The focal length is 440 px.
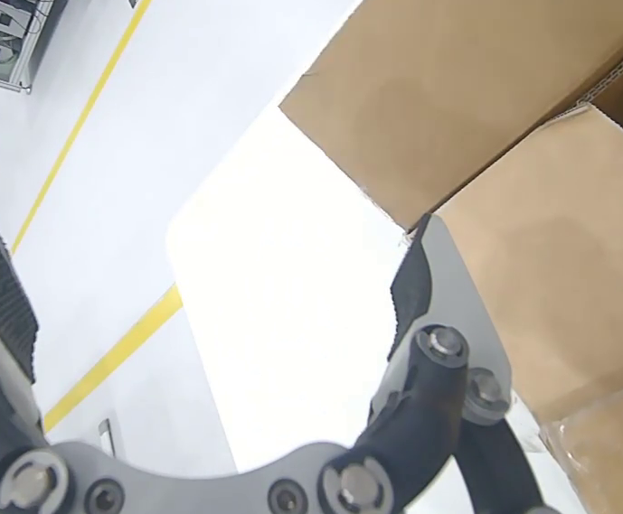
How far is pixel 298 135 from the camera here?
56.2cm

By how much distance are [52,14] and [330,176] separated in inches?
131.61

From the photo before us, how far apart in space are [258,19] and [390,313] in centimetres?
133.9

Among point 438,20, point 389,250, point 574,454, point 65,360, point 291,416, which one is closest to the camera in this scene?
point 438,20

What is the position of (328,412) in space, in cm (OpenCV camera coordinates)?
(1.7, 17.2, 52.6)

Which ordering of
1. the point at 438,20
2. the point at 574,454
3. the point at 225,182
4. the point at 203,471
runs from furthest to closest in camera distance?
the point at 203,471 > the point at 225,182 > the point at 574,454 > the point at 438,20

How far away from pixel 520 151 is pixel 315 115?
113mm

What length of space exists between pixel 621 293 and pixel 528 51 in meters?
0.12

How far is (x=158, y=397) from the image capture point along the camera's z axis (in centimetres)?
168.0

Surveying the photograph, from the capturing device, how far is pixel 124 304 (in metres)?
1.87

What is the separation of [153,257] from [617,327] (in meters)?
1.71

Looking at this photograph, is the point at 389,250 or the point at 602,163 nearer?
the point at 602,163

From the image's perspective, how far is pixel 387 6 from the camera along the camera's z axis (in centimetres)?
20.9

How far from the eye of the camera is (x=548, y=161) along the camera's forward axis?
25.3 centimetres

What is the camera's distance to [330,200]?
1.750 ft

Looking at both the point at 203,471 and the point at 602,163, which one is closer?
the point at 602,163

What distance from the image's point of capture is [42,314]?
243.3 cm

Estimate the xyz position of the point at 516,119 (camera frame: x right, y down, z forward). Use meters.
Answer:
(0.111, -0.075, 0.257)

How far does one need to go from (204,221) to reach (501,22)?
1.716 ft

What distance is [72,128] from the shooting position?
233.9cm

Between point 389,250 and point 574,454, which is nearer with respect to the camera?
point 574,454

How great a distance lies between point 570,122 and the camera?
9.70 inches

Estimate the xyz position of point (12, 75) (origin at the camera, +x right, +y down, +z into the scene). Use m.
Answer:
(-2.239, -1.364, 2.724)
